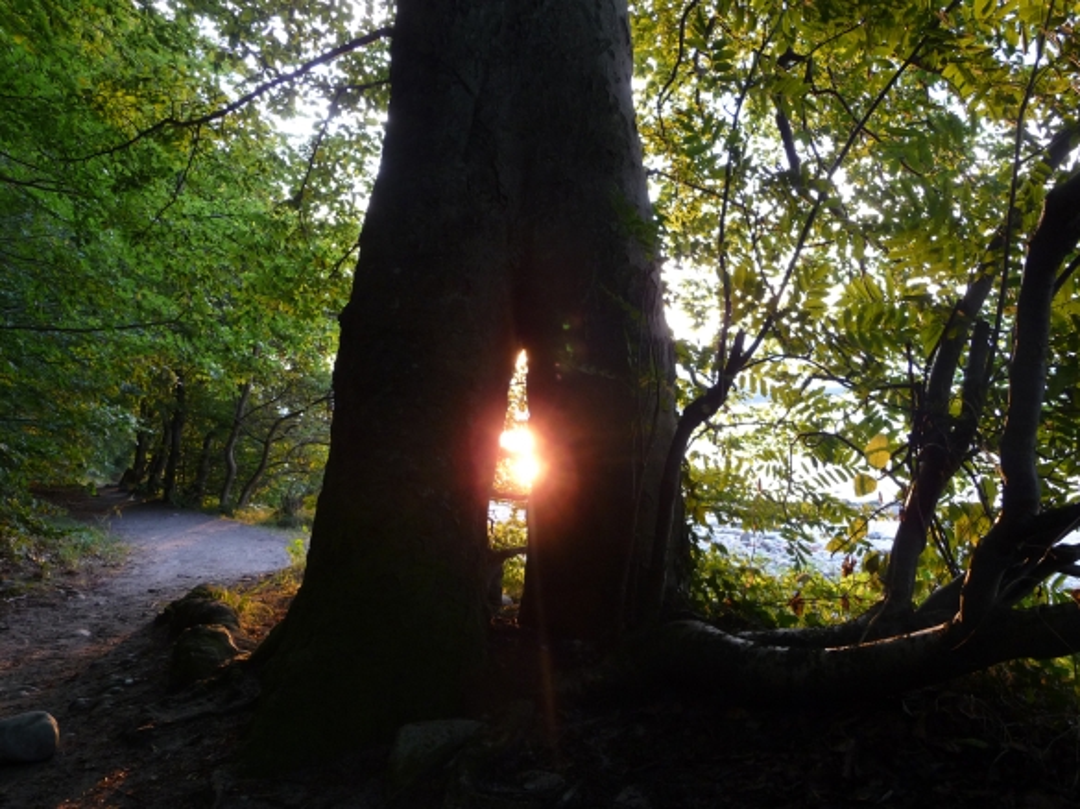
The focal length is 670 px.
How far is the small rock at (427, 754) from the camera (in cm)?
245.3
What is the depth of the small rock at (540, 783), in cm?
231.8
